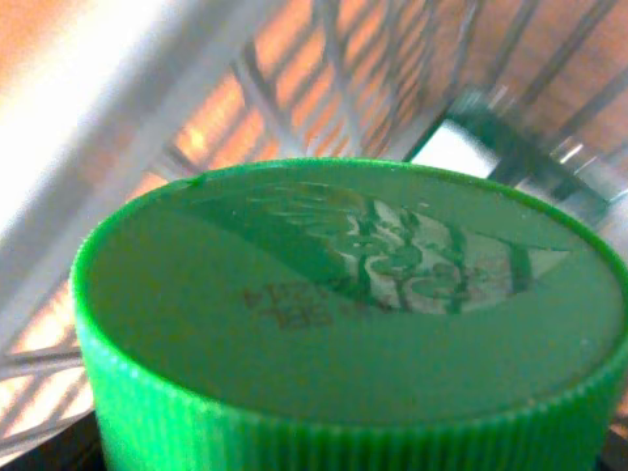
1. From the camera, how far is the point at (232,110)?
around 5.2 in
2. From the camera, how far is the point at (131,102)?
around 3.9 in
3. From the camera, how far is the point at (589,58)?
around 9.3 in
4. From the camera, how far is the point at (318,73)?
around 6.4 in
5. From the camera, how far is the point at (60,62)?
around 3.6 in
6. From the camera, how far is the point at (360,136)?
around 9.7 in
